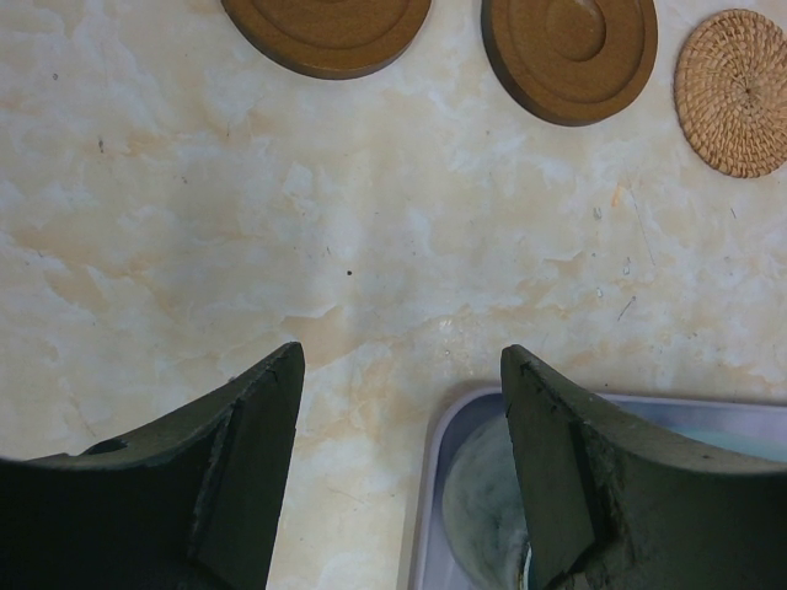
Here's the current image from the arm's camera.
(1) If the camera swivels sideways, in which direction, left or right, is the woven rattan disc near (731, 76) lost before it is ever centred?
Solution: Left.
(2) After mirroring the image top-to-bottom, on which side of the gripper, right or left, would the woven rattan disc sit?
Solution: Right.
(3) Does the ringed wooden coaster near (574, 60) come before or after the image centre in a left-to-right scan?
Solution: After.
